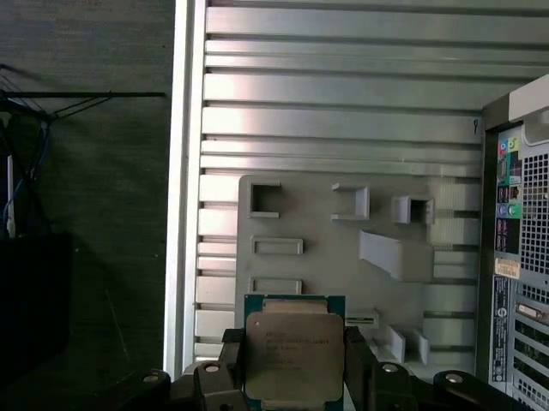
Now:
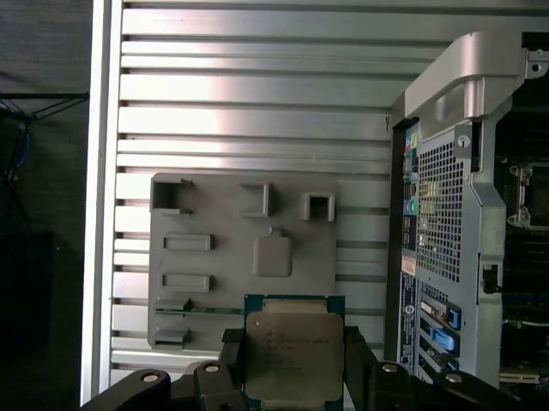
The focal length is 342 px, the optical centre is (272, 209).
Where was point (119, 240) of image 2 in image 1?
[203, 243]
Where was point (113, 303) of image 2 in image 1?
[196, 308]
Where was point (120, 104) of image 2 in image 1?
[203, 105]
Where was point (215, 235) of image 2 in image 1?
[305, 238]
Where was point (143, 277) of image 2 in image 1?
[230, 282]
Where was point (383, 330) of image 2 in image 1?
[475, 333]
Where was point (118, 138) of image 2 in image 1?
[202, 139]
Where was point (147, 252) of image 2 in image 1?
[234, 256]
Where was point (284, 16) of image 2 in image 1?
[372, 17]
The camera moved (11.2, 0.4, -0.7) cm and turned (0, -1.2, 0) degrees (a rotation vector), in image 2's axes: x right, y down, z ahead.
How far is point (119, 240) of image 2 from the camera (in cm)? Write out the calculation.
In image 1: (203, 243)
Lens distortion: small
Corrected for the turn = (203, 243) rotated by (0, 1.2, 0) degrees = (210, 243)
Shift in x = 210 - 119 = 91 px
Pixels from centre = 210 - 272 = -62 px
Depth = (focal length * move right - pixels from centre * move ahead) / shift = (342 * 11.2 - (-62) * (-0.7)) / 91 = (3830.4 - 43.4) / 91 = 3787 / 91 = 41.6 cm
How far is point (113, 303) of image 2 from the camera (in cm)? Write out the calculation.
In image 1: (196, 308)
Lens distortion: small
Corrected for the turn = (196, 308) rotated by (0, 1.2, 0) degrees = (203, 308)
Shift in x = 203 - 113 = 90 px
Pixels from centre = 203 - 272 = -69 px
Depth = (focal length * move right - pixels from centre * move ahead) / shift = (342 * 11.2 - (-69) * (-0.7)) / 90 = (3830.4 - 48.3) / 90 = 3782.1 / 90 = 42.0 cm
